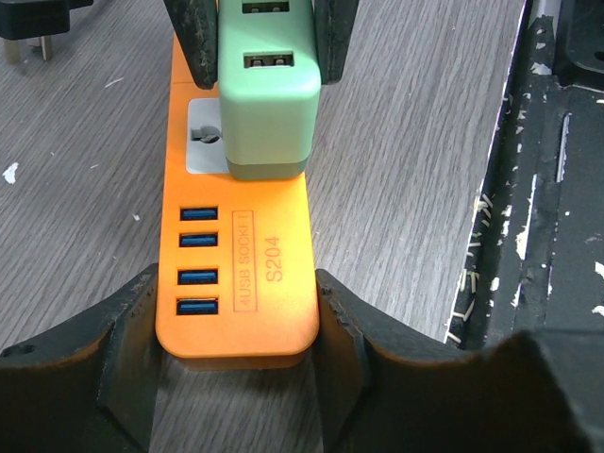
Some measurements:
Trimming the image upward from its lower edge, which of the mint-green plug or the orange strip is the last to be trimmed off?
the mint-green plug

Trimming the picture strip by strip from its top, does the mint-green plug survive longer than the orange strip?
no

